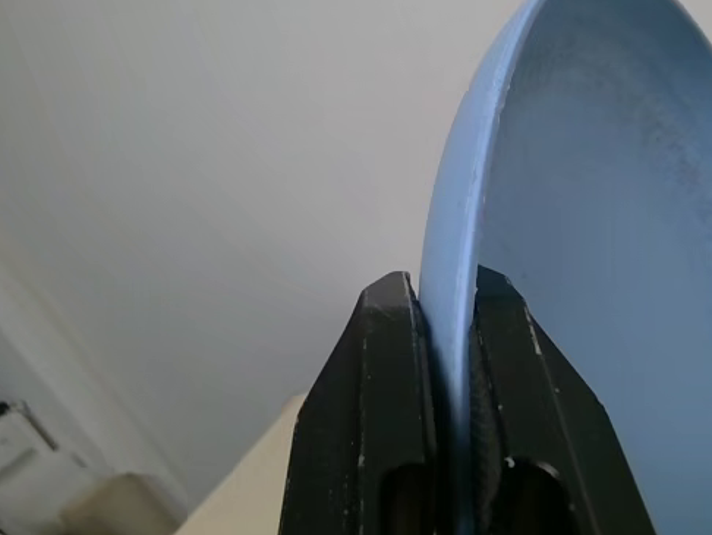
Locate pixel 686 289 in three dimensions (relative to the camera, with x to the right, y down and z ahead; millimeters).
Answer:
(105, 7, 181)

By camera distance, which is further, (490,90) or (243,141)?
(243,141)

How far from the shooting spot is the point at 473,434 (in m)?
0.07

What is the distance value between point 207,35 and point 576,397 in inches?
32.61

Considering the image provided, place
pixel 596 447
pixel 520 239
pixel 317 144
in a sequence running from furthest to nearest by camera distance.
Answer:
pixel 317 144 > pixel 520 239 > pixel 596 447

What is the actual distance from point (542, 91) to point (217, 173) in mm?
800

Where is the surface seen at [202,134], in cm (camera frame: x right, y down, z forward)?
(-22.7, -19.9, 86.2)

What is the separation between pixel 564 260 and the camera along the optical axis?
140mm

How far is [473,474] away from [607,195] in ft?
0.38

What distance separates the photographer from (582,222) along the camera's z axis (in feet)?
0.48

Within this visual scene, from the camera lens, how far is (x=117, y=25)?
2.739 feet

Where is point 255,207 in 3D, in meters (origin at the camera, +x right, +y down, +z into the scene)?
(-0.152, -0.092, 0.887)

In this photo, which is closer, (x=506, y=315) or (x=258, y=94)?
(x=506, y=315)

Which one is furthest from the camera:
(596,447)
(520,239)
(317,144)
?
(317,144)

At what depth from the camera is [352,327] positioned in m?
0.07

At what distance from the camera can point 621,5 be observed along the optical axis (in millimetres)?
139

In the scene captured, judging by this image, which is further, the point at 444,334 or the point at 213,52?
the point at 213,52

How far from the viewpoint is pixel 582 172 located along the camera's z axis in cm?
14.7

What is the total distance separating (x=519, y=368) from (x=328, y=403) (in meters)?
0.02

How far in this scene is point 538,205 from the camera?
0.13m

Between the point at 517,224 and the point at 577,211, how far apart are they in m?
0.03

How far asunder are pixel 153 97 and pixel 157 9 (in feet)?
0.42

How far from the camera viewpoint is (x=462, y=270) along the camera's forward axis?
0.233 ft
